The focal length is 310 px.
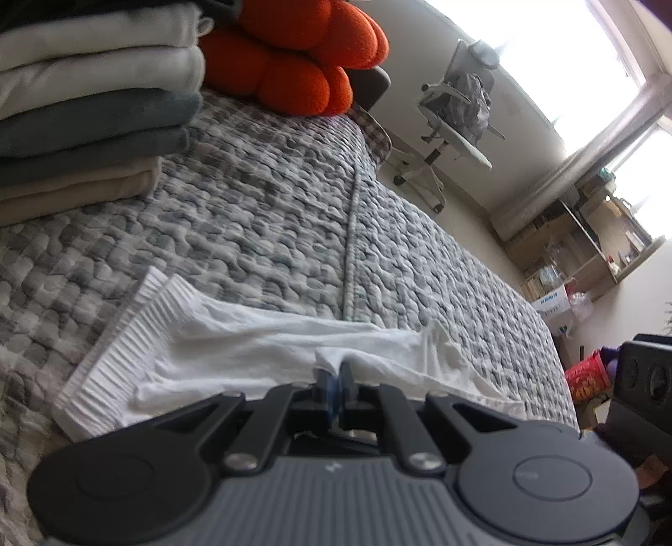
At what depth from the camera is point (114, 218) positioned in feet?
0.673

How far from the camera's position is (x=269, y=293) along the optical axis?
9.87 inches

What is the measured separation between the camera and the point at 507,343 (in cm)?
42.6

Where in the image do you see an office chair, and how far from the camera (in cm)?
(466, 148), 151.3 cm

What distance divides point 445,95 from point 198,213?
6.059 ft

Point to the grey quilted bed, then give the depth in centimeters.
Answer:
(273, 201), 31.8 centimeters

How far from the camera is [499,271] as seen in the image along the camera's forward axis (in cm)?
201.9

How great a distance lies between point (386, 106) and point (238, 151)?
7.126ft

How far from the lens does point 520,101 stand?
179.7cm

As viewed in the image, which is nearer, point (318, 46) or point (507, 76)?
point (318, 46)

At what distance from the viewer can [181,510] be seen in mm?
43

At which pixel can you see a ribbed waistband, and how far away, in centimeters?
(113, 357), 12.4 centimeters

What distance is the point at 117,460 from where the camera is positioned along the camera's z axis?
52 mm

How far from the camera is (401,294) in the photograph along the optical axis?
0.316m

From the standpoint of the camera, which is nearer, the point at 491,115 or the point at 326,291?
the point at 326,291

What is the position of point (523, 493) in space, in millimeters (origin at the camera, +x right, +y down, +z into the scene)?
(39, 40, 46)

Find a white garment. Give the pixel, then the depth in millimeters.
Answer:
[261, 353], 193 millimeters

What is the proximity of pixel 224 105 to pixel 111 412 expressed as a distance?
1.420 feet

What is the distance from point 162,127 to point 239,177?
0.420ft

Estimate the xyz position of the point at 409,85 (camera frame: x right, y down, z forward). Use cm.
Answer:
(56.3, -154.4, 186.5)

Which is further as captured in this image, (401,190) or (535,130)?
(535,130)
